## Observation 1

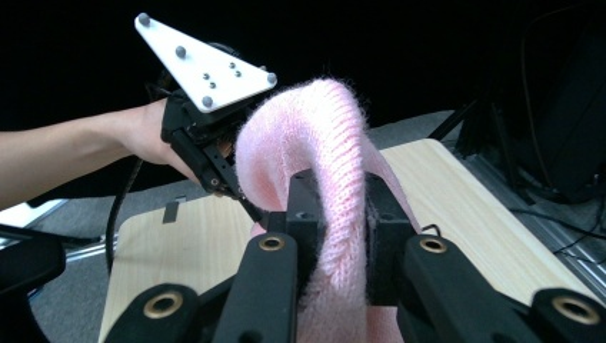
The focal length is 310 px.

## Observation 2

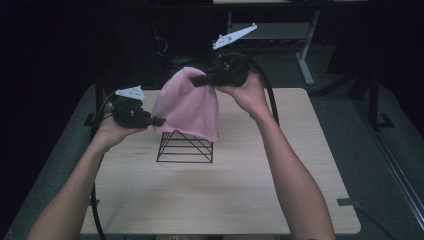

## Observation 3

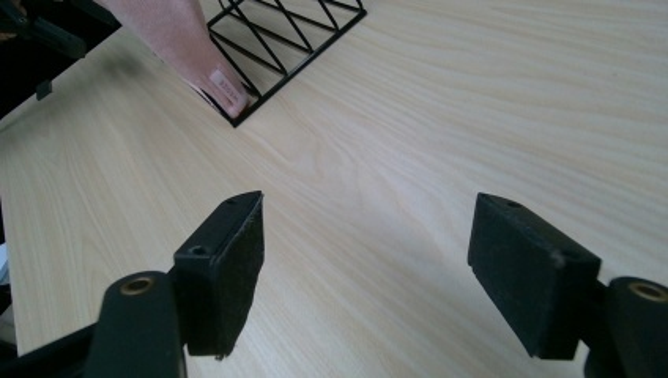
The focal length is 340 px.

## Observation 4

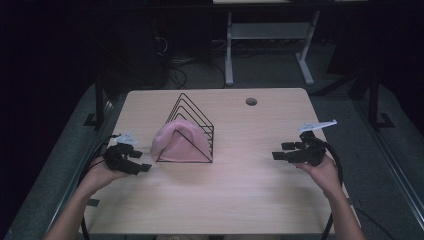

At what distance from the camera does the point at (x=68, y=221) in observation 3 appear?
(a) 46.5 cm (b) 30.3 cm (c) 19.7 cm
(b)
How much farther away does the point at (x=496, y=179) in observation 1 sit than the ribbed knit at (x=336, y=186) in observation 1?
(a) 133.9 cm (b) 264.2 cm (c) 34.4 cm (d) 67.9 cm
(a)
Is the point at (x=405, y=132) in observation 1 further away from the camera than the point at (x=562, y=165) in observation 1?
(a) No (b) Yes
(b)
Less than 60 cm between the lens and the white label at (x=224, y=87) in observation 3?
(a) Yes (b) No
(a)
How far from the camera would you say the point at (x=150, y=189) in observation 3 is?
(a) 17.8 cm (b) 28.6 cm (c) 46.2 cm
(b)
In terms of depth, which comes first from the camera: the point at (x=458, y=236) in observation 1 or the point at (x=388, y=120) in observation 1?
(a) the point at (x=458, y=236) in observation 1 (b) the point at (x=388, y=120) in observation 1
(a)
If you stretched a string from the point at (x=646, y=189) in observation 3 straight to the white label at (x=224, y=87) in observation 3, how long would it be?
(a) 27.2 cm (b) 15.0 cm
(a)
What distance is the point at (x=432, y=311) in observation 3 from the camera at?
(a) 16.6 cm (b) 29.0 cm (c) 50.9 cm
(a)
